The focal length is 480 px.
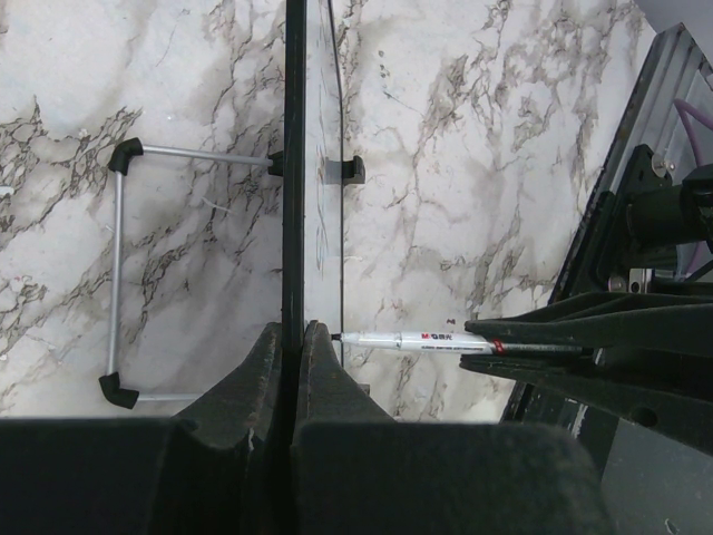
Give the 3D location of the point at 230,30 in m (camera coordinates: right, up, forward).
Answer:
(-0.089, 0.166, 0.332)

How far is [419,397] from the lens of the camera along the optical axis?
38.4cm

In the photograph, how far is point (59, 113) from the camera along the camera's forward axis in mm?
268

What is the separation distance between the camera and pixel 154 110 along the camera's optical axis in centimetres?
29.7

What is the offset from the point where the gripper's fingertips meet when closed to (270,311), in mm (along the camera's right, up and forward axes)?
(-40, -9, 176)

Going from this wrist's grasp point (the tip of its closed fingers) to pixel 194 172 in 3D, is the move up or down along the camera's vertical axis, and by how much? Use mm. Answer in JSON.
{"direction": "up", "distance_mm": 82}

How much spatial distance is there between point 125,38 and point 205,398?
0.29 meters

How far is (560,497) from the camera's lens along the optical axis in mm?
32

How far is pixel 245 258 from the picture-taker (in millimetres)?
319

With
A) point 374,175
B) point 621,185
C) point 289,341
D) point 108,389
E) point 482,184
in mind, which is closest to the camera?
point 289,341

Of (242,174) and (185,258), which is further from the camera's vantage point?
(242,174)

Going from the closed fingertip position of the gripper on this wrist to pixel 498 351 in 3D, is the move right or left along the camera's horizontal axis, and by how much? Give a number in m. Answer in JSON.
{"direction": "right", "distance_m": 0.086}

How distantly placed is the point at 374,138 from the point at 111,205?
8.12 inches

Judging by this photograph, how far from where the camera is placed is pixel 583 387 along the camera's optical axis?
0.713 ft

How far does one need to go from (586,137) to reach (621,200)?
0.256 ft

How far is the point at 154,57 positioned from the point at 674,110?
0.64m

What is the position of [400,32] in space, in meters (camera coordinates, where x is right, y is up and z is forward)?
(0.037, 0.201, 0.417)

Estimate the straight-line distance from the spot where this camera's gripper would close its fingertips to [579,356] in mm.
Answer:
143

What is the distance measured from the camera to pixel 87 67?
0.913 feet

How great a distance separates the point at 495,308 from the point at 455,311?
48 mm

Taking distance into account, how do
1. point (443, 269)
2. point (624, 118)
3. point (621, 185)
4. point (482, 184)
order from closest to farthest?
point (443, 269), point (482, 184), point (621, 185), point (624, 118)

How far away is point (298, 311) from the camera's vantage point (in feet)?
0.41

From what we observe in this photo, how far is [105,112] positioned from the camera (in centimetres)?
28.1

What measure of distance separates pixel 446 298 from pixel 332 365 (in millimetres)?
316

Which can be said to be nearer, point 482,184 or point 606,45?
point 482,184

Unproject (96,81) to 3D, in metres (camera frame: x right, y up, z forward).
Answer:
(-0.158, 0.113, 0.280)

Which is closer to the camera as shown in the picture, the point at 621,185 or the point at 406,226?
the point at 406,226
